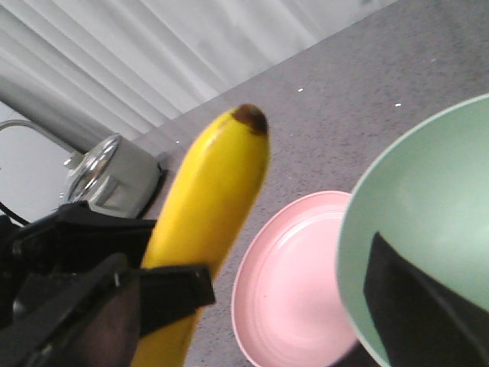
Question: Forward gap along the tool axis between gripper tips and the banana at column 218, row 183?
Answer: ~0.046 meters

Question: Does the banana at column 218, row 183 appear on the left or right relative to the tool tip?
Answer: left

